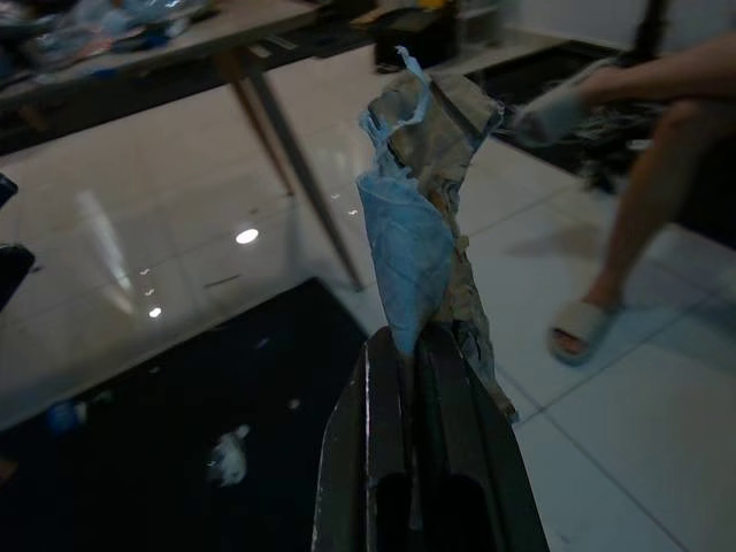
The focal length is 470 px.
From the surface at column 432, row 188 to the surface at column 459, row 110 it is 20 mm.
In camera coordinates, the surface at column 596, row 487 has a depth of 781 mm.
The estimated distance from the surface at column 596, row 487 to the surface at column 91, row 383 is 1082 mm.
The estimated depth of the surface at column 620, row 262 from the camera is 955 mm.
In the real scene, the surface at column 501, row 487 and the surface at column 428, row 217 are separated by 52 mm, point to point.
